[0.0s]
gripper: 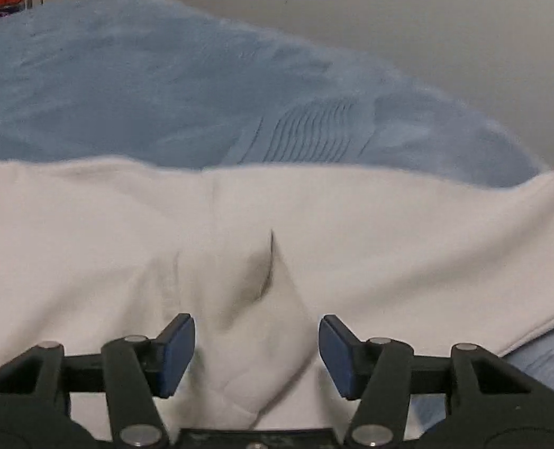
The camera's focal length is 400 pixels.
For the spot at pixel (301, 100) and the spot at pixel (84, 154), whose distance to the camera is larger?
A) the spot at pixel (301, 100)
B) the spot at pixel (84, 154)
A)
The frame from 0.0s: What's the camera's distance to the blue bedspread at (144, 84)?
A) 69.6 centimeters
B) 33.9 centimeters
B)
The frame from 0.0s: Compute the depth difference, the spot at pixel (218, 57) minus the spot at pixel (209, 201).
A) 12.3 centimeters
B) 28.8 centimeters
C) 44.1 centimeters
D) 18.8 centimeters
D)
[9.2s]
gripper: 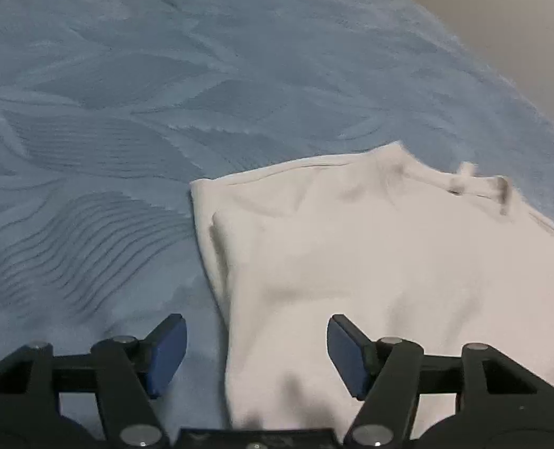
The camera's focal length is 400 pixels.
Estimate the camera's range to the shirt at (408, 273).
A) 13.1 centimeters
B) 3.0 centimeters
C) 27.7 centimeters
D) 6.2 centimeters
C)
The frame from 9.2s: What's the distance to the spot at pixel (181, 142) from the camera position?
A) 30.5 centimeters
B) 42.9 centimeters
A)
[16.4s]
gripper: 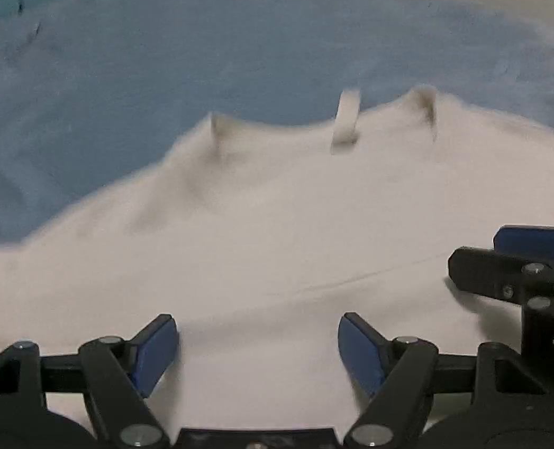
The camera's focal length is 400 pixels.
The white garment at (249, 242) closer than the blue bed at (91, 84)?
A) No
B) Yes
B)
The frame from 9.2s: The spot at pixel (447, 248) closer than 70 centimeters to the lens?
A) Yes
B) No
A)
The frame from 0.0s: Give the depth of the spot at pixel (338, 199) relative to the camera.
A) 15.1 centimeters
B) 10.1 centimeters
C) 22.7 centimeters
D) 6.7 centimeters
C)
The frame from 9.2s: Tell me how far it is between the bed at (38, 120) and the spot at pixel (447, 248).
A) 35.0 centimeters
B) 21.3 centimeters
A)
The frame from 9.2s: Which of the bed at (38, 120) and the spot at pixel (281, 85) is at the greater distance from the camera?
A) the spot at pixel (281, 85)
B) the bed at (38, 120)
A)
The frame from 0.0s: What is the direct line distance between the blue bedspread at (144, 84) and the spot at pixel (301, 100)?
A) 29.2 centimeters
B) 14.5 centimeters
B)
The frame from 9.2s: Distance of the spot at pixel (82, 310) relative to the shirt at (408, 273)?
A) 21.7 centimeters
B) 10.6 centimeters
A)
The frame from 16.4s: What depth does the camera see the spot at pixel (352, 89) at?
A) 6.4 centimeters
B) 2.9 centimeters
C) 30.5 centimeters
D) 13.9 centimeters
C)
